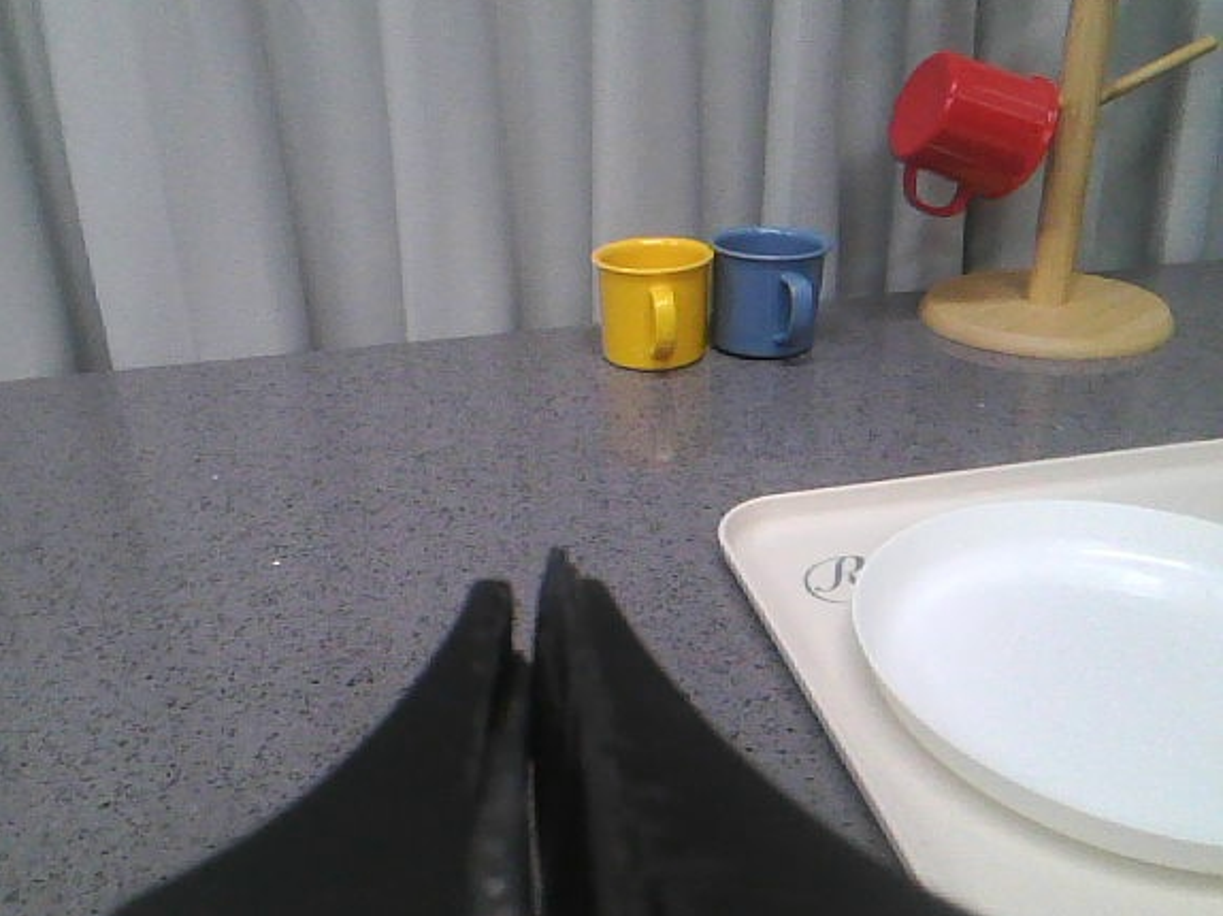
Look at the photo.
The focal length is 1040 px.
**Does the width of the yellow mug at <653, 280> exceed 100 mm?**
no

